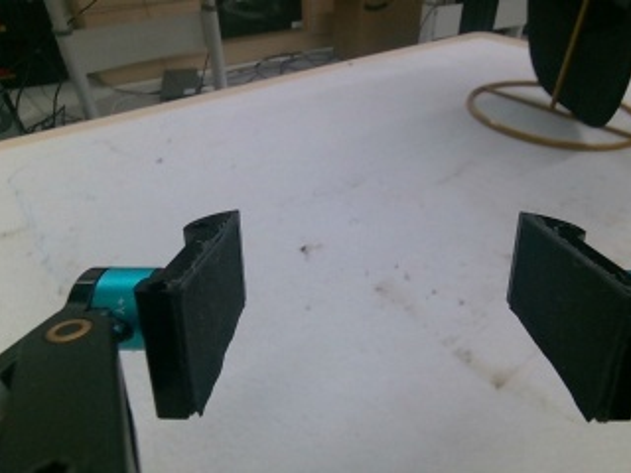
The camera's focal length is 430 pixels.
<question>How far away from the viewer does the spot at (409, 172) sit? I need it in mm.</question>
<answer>It's roughly 321 mm from the lens.</answer>
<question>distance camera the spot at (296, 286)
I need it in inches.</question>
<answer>Maybe 8.8 in.</answer>
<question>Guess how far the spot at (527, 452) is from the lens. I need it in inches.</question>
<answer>Close to 6.0 in.</answer>
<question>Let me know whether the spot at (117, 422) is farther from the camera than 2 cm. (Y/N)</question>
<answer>Y</answer>
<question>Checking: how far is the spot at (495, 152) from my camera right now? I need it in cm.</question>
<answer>Approximately 34.9 cm.</answer>
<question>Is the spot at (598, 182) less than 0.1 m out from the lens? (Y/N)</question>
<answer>N</answer>
